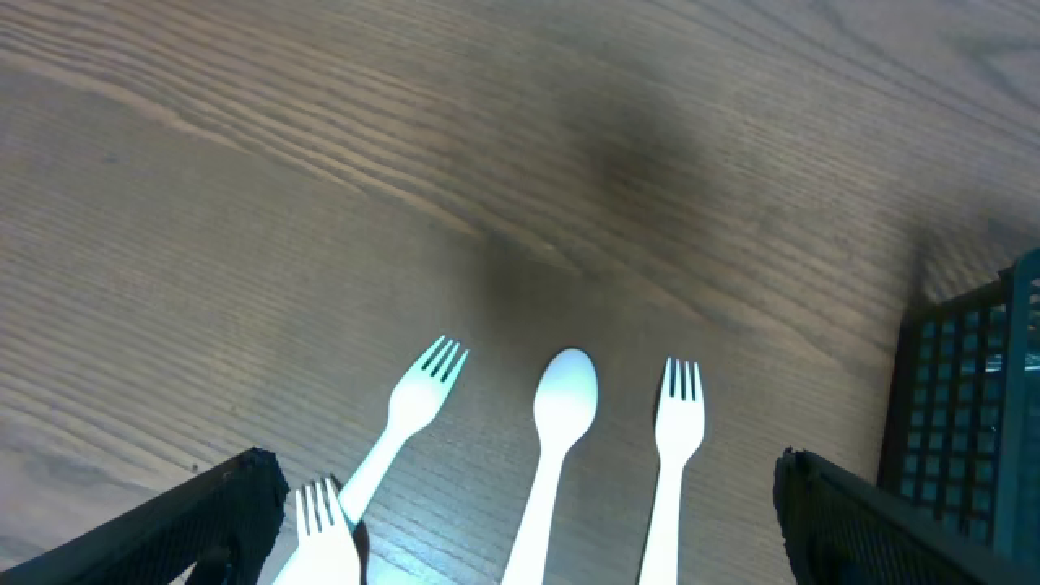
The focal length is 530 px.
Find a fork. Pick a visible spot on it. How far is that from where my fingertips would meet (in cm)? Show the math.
Where the fingertips would meet: pixel (519, 480), depth ≈ 9.5 cm
Fork: pixel (428, 381), depth ≈ 27.9 cm
Forward = object depth - fingertip depth = 27.9 - 9.5 = 18.4 cm
Right of the fingertips ≈ -5.0 cm
Down from the fingertips ≈ 1.2 cm
Total distance = √(forward² + right² + down²) = √(18.4² + (-5.0)² + 1.2²) = 19.1 cm
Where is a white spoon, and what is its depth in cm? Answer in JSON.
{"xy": [569, 390], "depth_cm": 28.4}
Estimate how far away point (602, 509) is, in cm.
28.0
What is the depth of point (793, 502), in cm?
9.0
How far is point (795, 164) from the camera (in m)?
0.334
